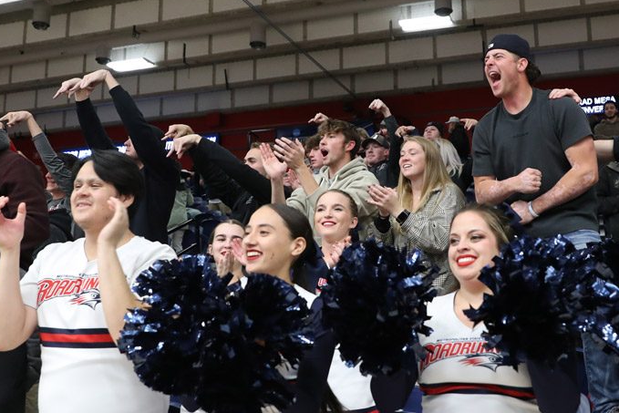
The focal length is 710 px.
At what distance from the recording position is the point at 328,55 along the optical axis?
1182 cm

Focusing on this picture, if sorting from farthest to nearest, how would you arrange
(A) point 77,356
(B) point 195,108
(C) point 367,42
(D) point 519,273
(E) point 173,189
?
(B) point 195,108
(C) point 367,42
(E) point 173,189
(A) point 77,356
(D) point 519,273

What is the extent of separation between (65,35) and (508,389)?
10372 mm

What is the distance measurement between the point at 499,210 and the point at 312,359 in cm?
71

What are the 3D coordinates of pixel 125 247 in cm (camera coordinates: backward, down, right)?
(-221, 12, -55)

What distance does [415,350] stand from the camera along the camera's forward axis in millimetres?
1677

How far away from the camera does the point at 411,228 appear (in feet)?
10.1

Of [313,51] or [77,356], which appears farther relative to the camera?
[313,51]

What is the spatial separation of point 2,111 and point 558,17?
1063 centimetres

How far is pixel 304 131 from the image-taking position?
12663 mm

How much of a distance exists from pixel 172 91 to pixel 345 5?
4.49m

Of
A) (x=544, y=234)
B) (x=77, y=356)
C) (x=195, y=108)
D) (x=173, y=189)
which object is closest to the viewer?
(x=77, y=356)

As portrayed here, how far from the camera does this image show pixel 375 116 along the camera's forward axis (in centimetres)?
1194

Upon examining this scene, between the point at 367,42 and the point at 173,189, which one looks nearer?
the point at 173,189

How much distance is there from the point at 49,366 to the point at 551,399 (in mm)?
1349

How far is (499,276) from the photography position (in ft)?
5.04

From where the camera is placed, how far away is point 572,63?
35.3ft

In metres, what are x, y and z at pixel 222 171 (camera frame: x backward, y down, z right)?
(-3.75, -0.18, -0.44)

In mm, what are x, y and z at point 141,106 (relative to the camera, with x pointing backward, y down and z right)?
(-13876, -1916, -3174)

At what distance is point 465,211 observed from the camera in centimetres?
201

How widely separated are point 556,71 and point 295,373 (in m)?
10.0

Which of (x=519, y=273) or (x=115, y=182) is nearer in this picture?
(x=519, y=273)

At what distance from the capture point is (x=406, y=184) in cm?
342
